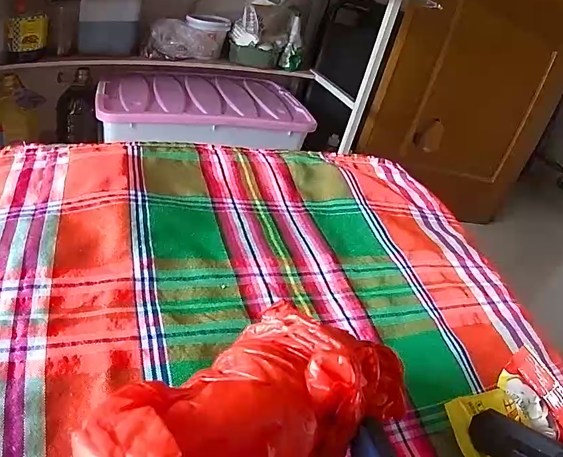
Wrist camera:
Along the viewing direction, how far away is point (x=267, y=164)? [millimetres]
I'd estimate 304 mm.
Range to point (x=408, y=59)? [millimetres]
I'd say 1040 mm.
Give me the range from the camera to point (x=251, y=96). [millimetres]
Somewhere near 1071 mm.
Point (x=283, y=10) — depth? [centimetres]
Maybe 102.2 cm.
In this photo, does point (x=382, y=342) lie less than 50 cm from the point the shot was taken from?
yes
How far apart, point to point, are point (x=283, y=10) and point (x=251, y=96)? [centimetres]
Close to 27.1 cm.
